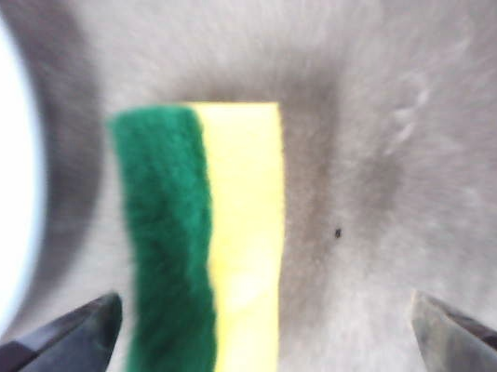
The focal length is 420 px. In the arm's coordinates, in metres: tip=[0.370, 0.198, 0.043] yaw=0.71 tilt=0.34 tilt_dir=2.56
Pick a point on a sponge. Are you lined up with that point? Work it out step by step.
Sponge: pixel (207, 308)
Spot straight below the gripper: (271, 295)
Gap right in the image ≈ -0.022 m
Gap up in the image ≈ -0.005 m
Image right, in the arm's axes = (cos(yaw), sin(yaw)) = (cos(0.71), sin(0.71)) = (0.758, 0.652)
Image up, in the arm's axes = (-sin(yaw), cos(yaw)) = (-0.652, 0.758)
Move = gap right × image right + gap up × image up = -0.022 × (0.758, 0.652) + (-0.005) × (-0.652, 0.758) = (-0.013, -0.018) m
Goal = tip + move = (0.370, 0.198) + (-0.013, -0.018) = (0.357, 0.180) m
Length of the move = √((-0.013)² + (-0.018)²) = 0.022 m
Lined up (within 0.02 m)? 0.022 ≥ 0.02, so no
